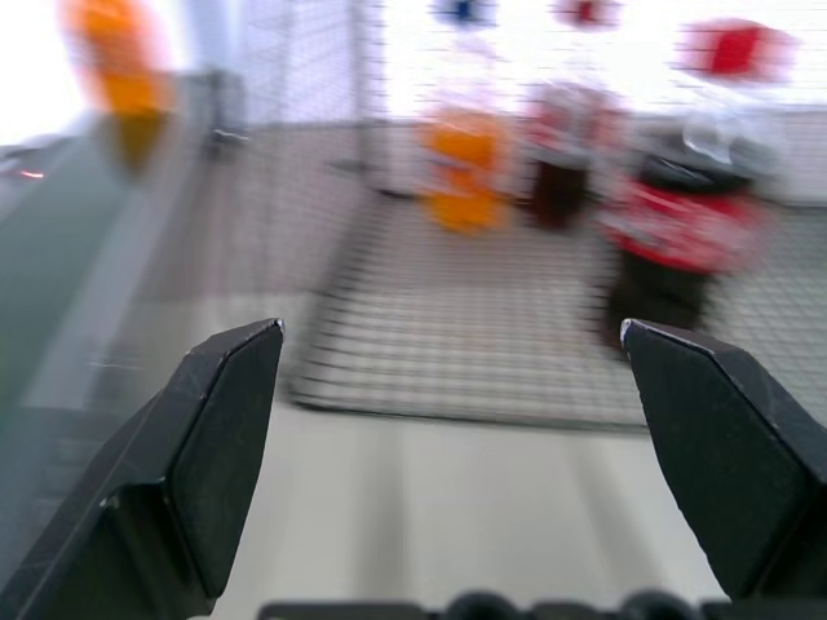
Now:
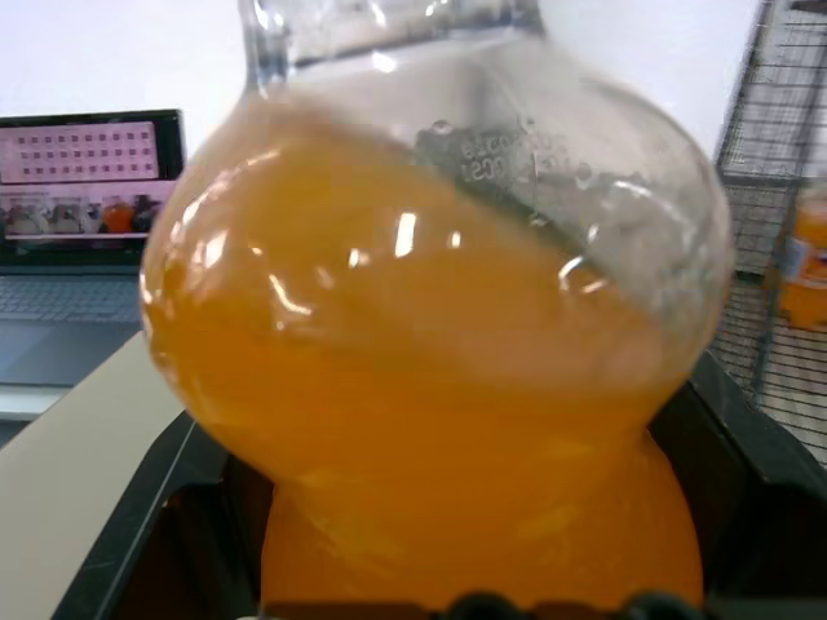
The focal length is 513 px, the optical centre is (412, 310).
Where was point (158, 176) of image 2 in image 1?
out of view
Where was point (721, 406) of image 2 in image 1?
on the gripper
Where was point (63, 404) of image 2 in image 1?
out of view
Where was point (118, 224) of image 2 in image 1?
out of view
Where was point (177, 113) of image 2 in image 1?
out of view
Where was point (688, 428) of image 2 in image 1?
on the gripper
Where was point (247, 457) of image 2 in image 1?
out of view
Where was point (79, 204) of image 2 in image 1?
out of view
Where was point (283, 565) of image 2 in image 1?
out of view
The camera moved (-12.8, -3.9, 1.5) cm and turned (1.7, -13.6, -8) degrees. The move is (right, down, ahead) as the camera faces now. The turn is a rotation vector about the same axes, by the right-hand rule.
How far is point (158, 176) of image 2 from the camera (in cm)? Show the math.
Match in image 1: out of view, so can't triangulate
Depth by eye ≈ 73.6 cm
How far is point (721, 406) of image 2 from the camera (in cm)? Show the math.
Match in image 1: it moves with the camera, so can't triangulate
Depth by eye ≈ 6.3 cm
